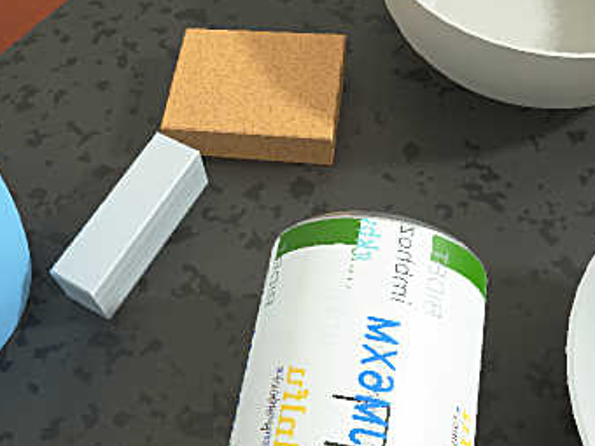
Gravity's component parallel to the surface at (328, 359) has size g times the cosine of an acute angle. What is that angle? 76°
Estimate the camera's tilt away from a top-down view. 29°
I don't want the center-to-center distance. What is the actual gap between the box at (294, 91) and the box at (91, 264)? 0.6 cm
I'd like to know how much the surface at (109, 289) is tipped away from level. 89°
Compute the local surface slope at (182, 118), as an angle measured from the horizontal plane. 1°
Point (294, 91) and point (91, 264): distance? 11.5 cm
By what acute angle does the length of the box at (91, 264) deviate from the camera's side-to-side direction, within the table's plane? 60°
